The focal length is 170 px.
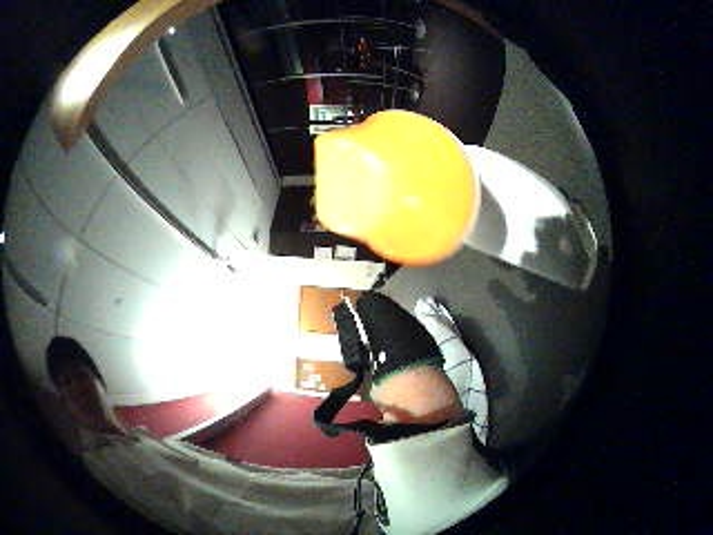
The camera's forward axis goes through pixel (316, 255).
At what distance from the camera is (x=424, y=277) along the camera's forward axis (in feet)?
1.489

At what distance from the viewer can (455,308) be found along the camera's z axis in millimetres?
298

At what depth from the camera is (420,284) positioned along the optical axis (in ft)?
1.569
